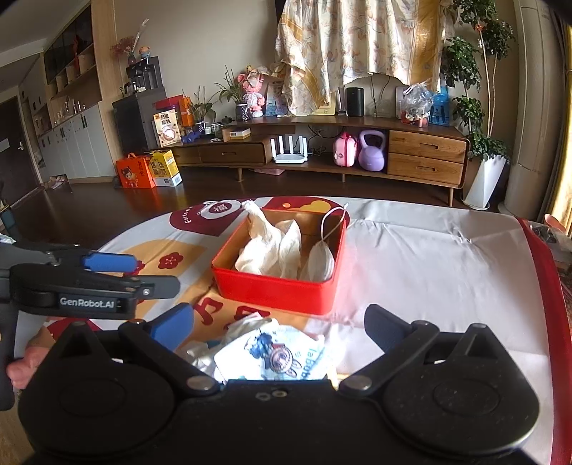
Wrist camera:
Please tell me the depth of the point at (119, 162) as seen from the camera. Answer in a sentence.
I'd estimate 218 centimeters.
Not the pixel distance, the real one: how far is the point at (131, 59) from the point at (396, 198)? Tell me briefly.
Best guess: 268 centimeters.
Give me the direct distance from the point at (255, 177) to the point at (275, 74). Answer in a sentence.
It's about 82 centimeters.
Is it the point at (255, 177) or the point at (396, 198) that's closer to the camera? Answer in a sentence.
That's the point at (396, 198).
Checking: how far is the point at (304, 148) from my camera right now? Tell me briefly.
Depth: 177 centimeters.
